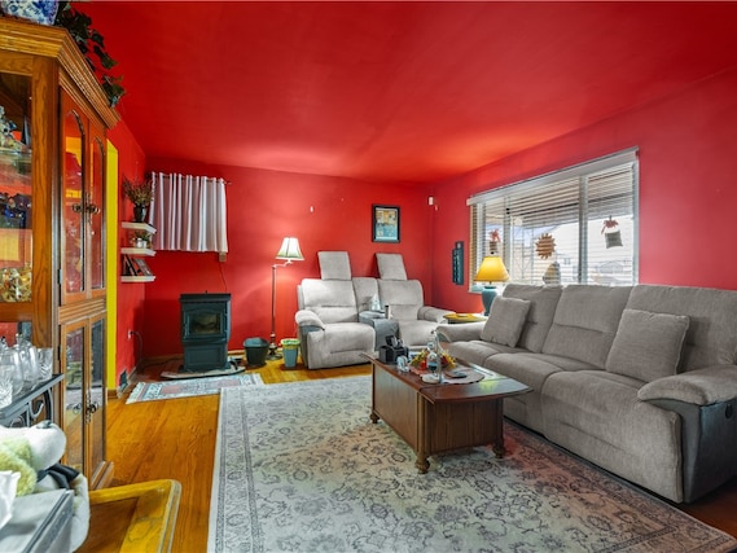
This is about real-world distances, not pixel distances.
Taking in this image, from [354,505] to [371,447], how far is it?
23.3 inches

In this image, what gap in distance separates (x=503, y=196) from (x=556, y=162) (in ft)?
2.50

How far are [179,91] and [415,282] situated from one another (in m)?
3.67

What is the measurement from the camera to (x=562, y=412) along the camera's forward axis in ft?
7.54

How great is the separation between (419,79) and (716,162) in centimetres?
208

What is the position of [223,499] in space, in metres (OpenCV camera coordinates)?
(-0.70, 1.08, 1.88)

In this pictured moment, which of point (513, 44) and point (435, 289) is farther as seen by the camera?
point (435, 289)

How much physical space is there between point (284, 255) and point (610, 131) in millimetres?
3527

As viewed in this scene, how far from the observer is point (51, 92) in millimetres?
1319

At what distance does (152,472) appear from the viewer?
85.0 inches

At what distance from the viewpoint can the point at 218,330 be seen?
4.23 meters

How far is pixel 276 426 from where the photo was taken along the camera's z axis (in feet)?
8.98

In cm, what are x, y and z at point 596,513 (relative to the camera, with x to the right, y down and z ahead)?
(105, 109, 176)

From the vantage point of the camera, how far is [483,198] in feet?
15.4

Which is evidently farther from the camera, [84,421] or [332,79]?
[332,79]

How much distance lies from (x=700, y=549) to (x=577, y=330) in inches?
62.6

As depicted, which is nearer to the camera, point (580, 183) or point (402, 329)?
point (580, 183)

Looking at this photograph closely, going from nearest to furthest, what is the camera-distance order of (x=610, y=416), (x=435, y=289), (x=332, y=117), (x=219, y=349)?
1. (x=610, y=416)
2. (x=332, y=117)
3. (x=219, y=349)
4. (x=435, y=289)

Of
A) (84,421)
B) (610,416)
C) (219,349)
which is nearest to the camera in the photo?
(84,421)

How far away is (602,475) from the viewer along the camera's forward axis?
6.80 ft

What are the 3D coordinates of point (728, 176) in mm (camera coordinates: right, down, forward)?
(2361, -653, 2498)

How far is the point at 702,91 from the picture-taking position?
262 centimetres

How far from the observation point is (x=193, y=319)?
4.14 m
